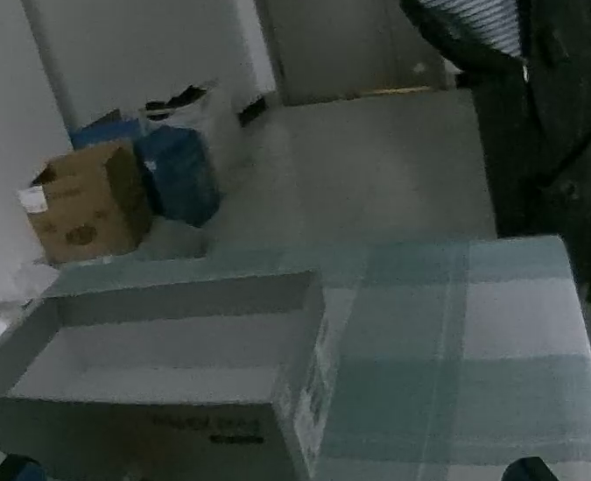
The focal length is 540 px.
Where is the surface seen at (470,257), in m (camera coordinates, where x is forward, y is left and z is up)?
(0.363, -0.122, -0.010)

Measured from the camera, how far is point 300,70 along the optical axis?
101.87 inches

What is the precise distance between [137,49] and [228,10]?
76.9 cm

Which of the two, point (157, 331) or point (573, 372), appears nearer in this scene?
point (573, 372)

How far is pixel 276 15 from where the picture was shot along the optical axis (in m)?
2.478

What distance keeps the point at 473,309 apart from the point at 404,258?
0.083m

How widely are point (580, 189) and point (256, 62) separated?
2348mm

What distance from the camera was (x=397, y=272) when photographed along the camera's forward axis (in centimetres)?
36.8

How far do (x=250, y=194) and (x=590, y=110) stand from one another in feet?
4.405

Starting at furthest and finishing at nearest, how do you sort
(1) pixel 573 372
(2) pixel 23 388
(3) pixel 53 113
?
(3) pixel 53 113
(2) pixel 23 388
(1) pixel 573 372

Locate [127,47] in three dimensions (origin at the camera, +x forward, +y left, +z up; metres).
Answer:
(1.700, 0.561, 0.667)

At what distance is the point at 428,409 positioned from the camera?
24.8cm

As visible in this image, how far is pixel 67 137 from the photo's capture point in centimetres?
141.3

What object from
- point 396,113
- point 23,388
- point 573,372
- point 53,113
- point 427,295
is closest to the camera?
point 573,372

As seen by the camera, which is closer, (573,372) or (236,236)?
(573,372)

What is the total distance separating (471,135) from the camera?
1.822 meters

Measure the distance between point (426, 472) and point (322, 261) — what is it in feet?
0.692

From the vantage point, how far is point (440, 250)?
0.381 metres

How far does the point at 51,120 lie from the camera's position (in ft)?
4.441

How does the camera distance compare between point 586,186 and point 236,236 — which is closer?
point 586,186

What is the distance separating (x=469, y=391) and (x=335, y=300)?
125 millimetres

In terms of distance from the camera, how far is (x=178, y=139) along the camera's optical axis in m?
1.465

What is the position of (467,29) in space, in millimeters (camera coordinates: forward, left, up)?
(472, -164, 204)
